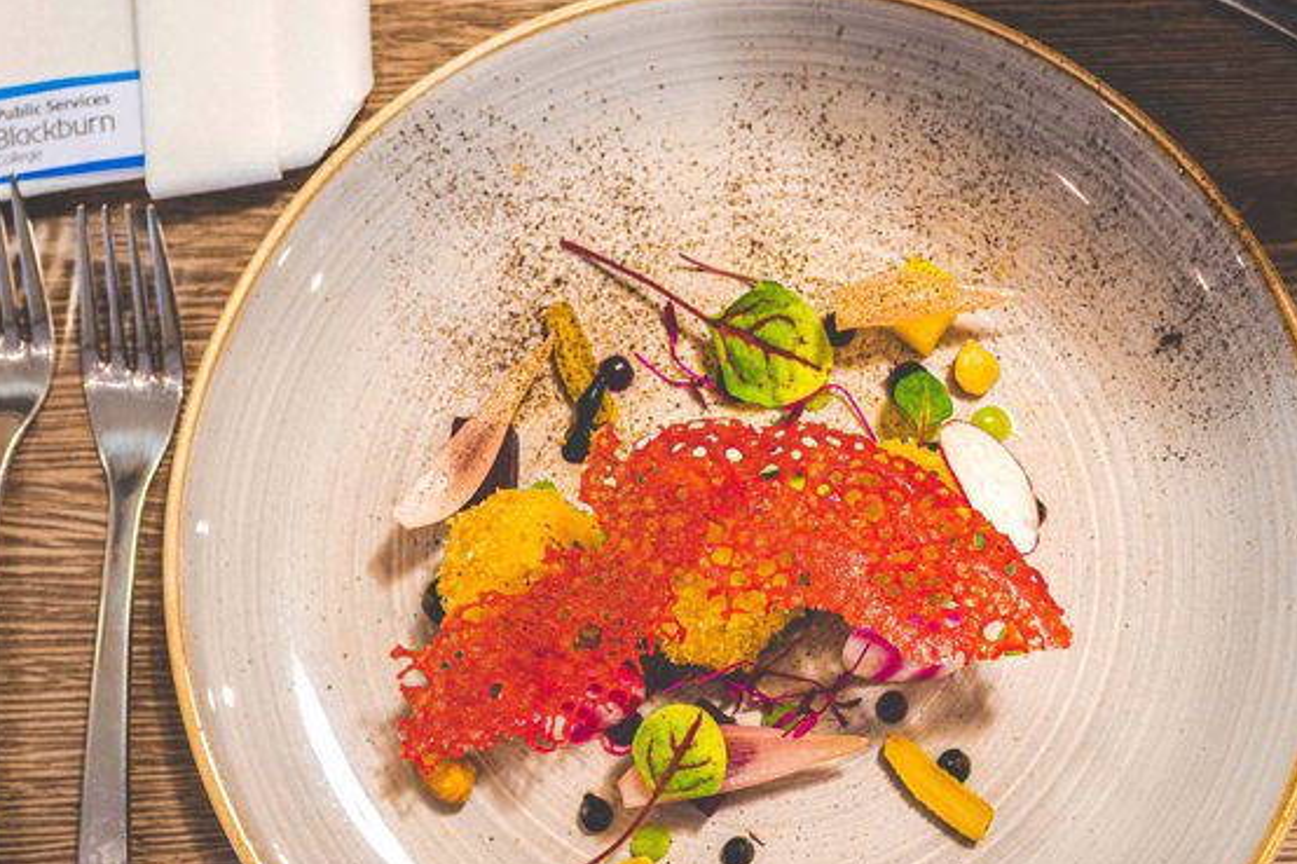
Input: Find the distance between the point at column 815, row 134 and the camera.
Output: About 400mm
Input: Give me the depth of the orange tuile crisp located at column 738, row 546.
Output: About 373mm
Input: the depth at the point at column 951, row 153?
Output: About 396mm
